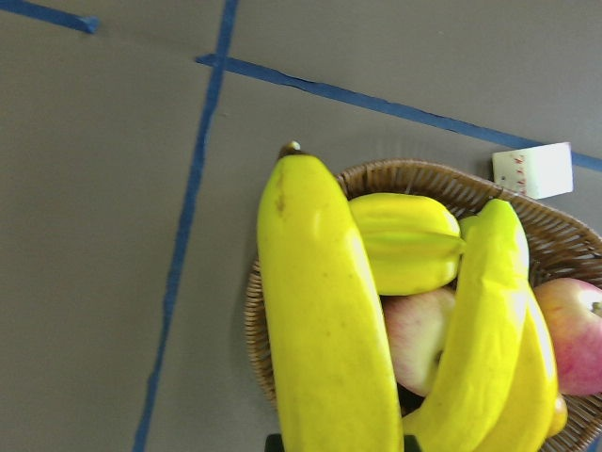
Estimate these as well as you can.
Please report the distance between the lens and point (5, 66). Report lengths in inches. -> 13.4 inches
Work out how far point (82, 297) is from the camera's viewpoint. Report lengths in inches. -> 14.4 inches
Quick one: depth of point (251, 15) in inches? -> 13.5 inches
